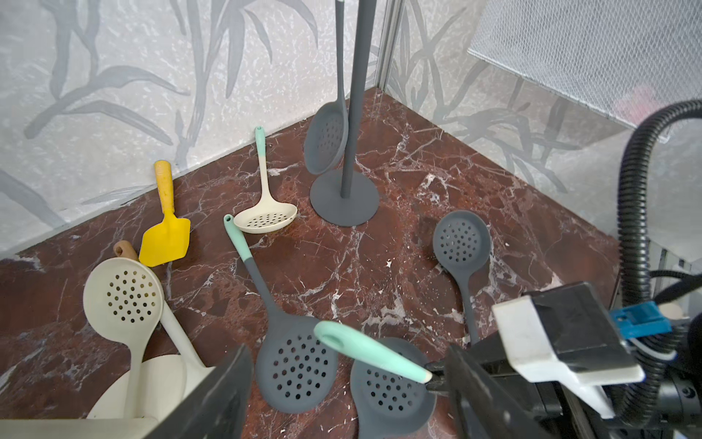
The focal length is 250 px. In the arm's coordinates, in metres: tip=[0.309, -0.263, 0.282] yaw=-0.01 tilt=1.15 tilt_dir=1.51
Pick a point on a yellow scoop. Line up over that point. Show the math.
Yellow scoop: pixel (165, 236)
Spot straight below the gripper: (325, 406)
Error right in the image ≈ -0.267 m
Error up in the image ≈ 0.203 m
Image right, in the arm's axes = (cos(yaw), sin(yaw)) = (cos(-0.01), sin(-0.01)) = (1.000, -0.010)
Image up, in the arm's axes = (-sin(yaw), cos(yaw)) = (0.010, 1.000)
Move = error right × image right + error up × image up = -0.267 × (1.000, -0.010) + 0.203 × (0.010, 1.000) = (-0.265, 0.206) m
Target = tip + move = (0.309, -0.263) + (-0.265, 0.206) = (0.044, -0.057) m
Distance to move = √((-0.265)² + 0.206²) = 0.336 m
Lined up before moving (within 0.02 m)? 0.336 ≥ 0.02, so no
